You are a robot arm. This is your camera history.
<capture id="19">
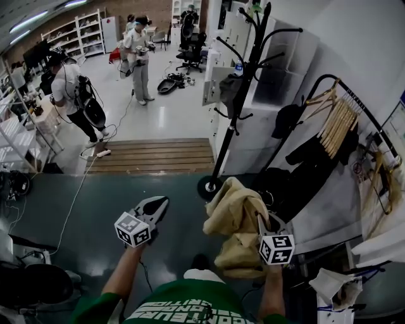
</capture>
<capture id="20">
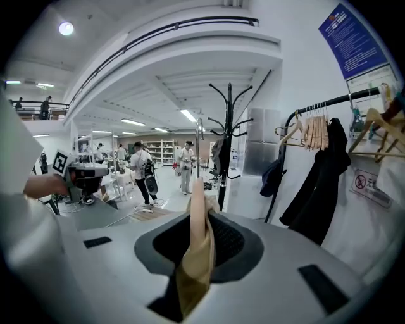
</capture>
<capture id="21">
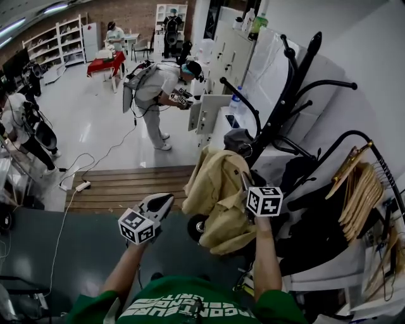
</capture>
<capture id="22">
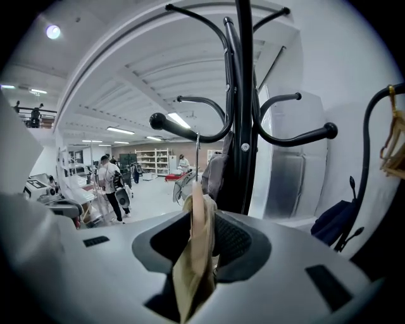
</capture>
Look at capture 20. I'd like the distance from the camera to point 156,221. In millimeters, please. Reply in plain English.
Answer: About 73 millimeters.
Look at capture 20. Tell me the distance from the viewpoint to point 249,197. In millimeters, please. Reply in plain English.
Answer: Depth: 881 millimeters.
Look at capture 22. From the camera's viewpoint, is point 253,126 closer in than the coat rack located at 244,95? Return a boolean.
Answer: False
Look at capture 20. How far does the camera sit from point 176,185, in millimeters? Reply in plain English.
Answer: It's 3623 millimeters away.
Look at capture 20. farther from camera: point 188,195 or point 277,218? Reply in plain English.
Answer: That would be point 188,195.
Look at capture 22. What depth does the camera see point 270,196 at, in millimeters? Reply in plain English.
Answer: Approximately 372 millimeters.
